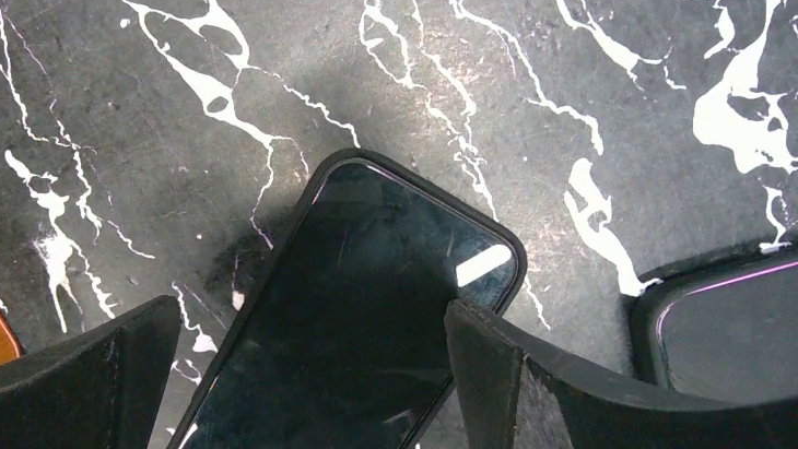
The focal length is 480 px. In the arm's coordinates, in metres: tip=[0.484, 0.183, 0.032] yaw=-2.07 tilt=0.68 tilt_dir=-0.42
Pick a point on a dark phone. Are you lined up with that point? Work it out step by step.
Dark phone: pixel (715, 318)
Spot straight below the gripper: (311, 304)
Gap right in the image ~ 0.130 m
Gap up in the image ~ -0.005 m
Image right, in the arm's axes = (cos(yaw), sin(yaw)) = (cos(-2.07), sin(-2.07)) = (-0.479, -0.878)
Image up, in the arm's axes = (-sin(yaw), cos(yaw)) = (0.878, -0.479)
Move = gap right * image right + gap up * image up = 0.130 * (-0.479, -0.878) + (-0.005) * (0.878, -0.479) = (-0.067, -0.112) m
New position = tip + move = (0.484, 0.183) + (-0.067, -0.112) = (0.417, 0.071) m
Length of the move = sqrt((-0.067)**2 + (-0.112)**2) = 0.131 m
Lined up (within 0.02 m)? 0.131 >= 0.02, so no
